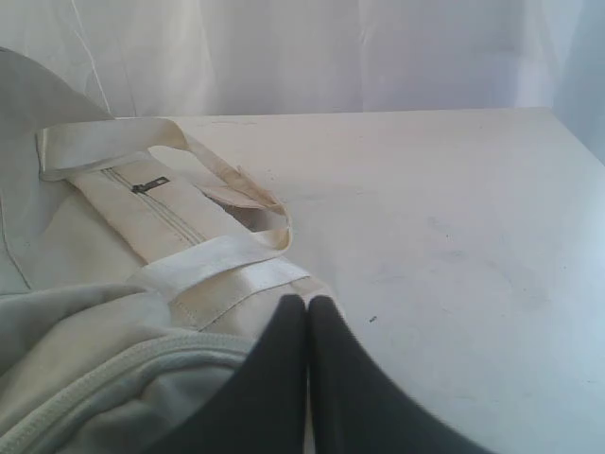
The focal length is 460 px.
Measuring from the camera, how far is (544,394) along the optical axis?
29.4cm

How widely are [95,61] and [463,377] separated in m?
0.77

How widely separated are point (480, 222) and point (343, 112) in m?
0.40

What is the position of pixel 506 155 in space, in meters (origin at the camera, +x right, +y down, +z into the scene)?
(0.253, -0.063, 0.581)

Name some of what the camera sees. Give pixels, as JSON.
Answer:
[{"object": "webbing handle", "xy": [216, 256]}]

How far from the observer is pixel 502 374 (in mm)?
309

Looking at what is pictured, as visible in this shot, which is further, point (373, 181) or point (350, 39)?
point (350, 39)

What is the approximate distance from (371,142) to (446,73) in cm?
20.6

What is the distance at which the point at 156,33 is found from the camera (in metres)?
0.77

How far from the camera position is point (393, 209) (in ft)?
1.60

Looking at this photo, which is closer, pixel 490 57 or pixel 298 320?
pixel 298 320

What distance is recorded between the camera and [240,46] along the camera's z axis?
0.76 meters

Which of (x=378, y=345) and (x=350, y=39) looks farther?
(x=350, y=39)

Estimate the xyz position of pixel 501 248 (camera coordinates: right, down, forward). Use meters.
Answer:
(0.180, 0.038, 0.423)

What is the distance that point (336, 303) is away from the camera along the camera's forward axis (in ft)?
1.22

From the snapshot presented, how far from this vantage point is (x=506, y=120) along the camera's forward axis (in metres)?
0.68

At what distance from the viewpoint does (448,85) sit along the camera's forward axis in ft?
2.45

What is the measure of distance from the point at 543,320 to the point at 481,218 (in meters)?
0.14
